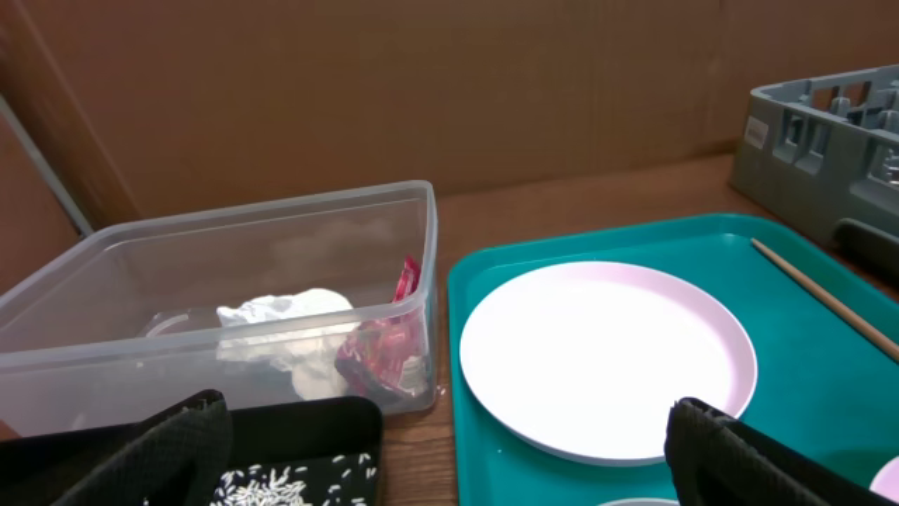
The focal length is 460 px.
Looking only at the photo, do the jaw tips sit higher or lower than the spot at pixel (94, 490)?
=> Higher.
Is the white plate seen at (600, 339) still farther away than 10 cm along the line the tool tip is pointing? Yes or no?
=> Yes.
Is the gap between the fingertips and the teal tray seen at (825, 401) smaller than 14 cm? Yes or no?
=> No.
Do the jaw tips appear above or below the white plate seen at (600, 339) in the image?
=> Below.
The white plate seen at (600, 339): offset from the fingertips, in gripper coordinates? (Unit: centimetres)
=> 10.8 cm to the right, then 12.8 cm down, then 19.9 cm forward.
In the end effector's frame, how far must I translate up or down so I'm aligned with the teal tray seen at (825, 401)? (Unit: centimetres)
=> 12.2 cm down.
